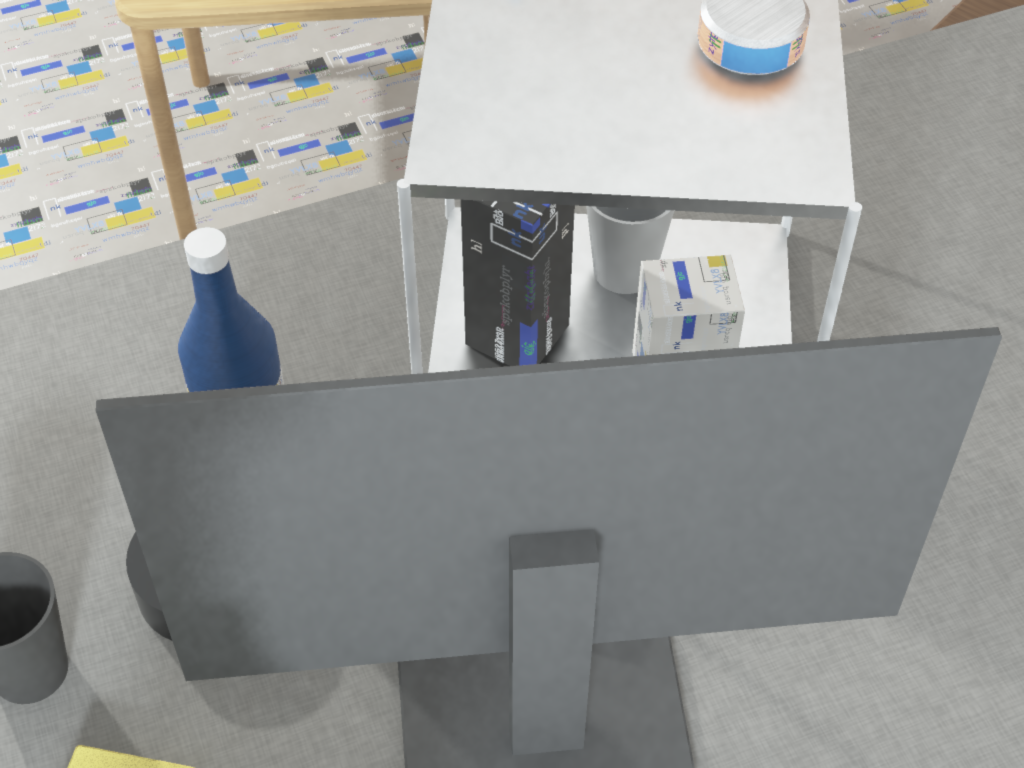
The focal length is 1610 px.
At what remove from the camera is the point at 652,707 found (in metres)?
1.26

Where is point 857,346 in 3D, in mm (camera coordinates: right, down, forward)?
(198, -21, 921)

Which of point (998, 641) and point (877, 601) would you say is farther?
point (998, 641)

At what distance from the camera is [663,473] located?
3.280 ft

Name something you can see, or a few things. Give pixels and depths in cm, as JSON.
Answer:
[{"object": "box", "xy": [516, 277], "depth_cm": 136.3}]

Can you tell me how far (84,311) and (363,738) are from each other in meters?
0.52

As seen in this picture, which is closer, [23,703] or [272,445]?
[272,445]

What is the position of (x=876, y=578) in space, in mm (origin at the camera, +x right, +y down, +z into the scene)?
(256, 137, 1131)

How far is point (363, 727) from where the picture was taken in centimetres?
125.8

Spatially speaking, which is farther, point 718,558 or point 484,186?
point 484,186

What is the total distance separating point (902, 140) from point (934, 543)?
19.46 inches

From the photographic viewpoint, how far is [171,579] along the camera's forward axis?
3.399 ft

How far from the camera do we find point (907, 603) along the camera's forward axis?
1.33m

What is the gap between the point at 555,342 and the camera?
1.48 meters

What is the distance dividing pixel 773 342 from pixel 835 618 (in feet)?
1.23

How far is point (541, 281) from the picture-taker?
137.7 centimetres

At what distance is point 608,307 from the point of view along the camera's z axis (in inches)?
59.34

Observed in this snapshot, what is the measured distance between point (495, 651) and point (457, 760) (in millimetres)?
125
